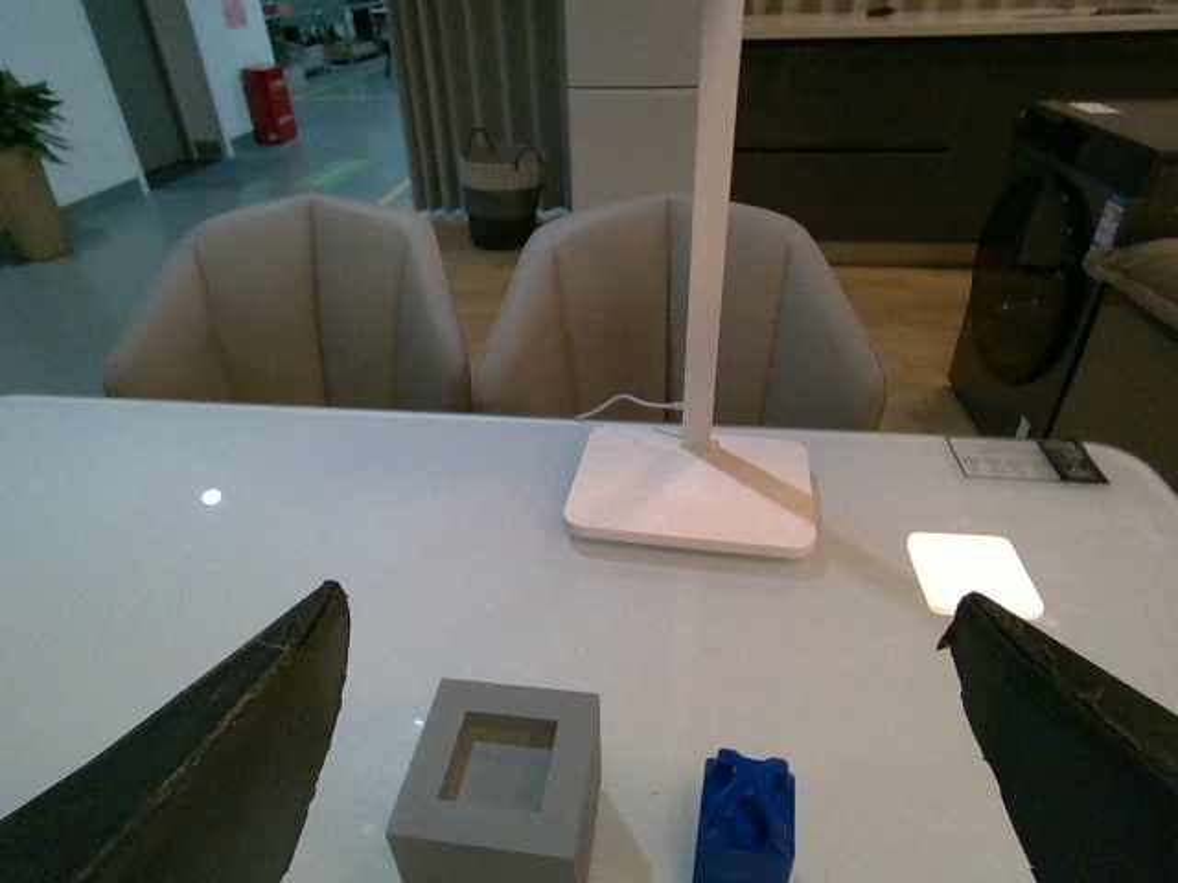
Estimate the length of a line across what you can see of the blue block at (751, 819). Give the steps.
Real span ≈ 4.4 cm
Edge pixels: (699, 814), (794, 824)
Span in pixels = √((794 - 699)² + (824 - 814)²) = 96 px
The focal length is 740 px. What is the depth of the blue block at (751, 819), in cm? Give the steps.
Distance from the camera = focal length · real span / span in pixels = 740 · 4.4 / 96 = 33.9 cm
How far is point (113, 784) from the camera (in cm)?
6.4
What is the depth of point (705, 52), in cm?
52.6
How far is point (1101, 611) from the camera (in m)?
0.56
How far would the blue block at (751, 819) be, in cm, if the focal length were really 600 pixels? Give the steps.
Distance from the camera = focal length · real span / span in pixels = 600 · 4.4 / 96 = 27.5 cm
